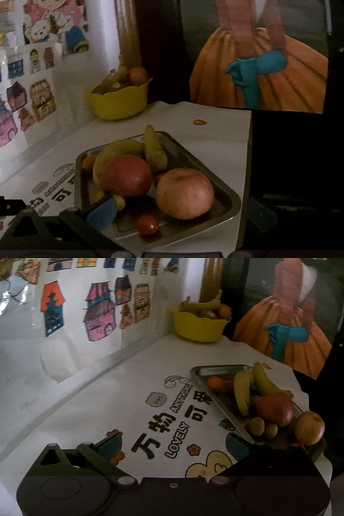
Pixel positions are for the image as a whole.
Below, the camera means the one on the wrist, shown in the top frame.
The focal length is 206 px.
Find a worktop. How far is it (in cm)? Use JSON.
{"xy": [221, 127], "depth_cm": 48.7}
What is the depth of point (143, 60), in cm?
68.2
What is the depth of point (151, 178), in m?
0.269
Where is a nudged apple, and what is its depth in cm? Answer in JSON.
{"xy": [185, 193], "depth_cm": 21.9}
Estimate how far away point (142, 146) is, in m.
0.384
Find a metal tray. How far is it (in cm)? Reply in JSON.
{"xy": [231, 206], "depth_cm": 23.7}
